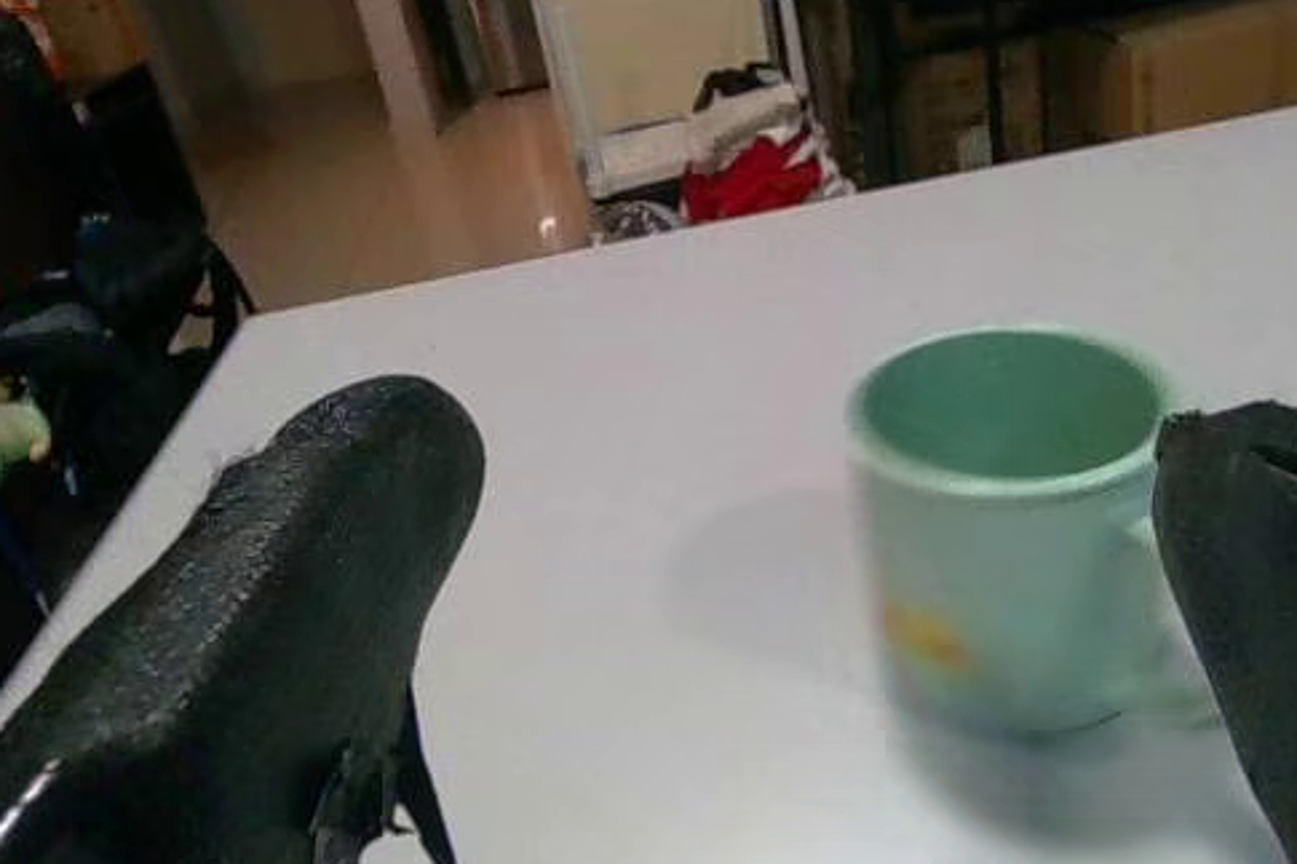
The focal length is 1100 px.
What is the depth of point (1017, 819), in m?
0.265
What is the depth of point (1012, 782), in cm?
27.4
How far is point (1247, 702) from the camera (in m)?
0.086
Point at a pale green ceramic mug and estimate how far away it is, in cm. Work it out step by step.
Pixel: (1001, 445)
Endpoints: (998, 330), (1051, 731)
Size in pixels = √((1051 − 998)² + (731 − 330)²) = 404 px
Physical size ≈ 10.9 cm
Depth = focal length × physical size / size in pixels = 1100 × 10.9 / 404 = 29.7 cm
